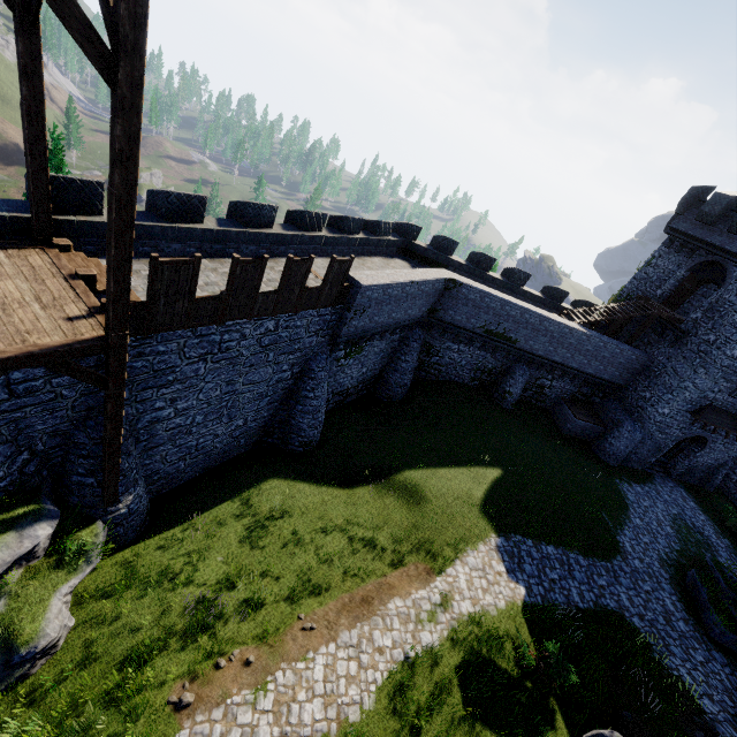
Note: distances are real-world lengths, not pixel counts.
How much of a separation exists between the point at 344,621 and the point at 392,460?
8.59m

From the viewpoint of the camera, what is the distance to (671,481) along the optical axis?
27844mm

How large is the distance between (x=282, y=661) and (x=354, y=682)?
79.6 inches

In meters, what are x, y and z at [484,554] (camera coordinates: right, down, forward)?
(4.78, 7.68, 15.22)

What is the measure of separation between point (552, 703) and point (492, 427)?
1381cm

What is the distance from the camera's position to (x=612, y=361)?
997 inches

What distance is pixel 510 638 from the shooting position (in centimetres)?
1276

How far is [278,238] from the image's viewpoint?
1520 cm

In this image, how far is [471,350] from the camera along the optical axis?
80.4ft

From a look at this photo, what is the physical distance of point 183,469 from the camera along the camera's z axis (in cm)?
1459

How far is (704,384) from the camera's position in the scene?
22922 mm

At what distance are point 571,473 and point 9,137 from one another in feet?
343

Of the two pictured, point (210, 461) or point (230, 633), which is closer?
point (230, 633)

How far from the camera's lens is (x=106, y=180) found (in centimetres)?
7712

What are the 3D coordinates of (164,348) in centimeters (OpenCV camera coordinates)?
(-559, -55, 1007)

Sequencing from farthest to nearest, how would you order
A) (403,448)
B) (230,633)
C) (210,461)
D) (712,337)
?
1. (712,337)
2. (403,448)
3. (210,461)
4. (230,633)

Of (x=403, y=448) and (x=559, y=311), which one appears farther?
(x=559, y=311)

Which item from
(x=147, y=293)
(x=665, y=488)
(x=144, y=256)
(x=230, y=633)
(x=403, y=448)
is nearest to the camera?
(x=147, y=293)

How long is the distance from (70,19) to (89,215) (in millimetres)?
7034

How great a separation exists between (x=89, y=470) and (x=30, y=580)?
2.67m

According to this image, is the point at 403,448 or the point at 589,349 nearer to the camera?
the point at 403,448

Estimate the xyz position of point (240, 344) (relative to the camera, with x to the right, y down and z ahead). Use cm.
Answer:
(-427, -78, 1225)

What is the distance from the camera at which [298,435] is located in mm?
17531
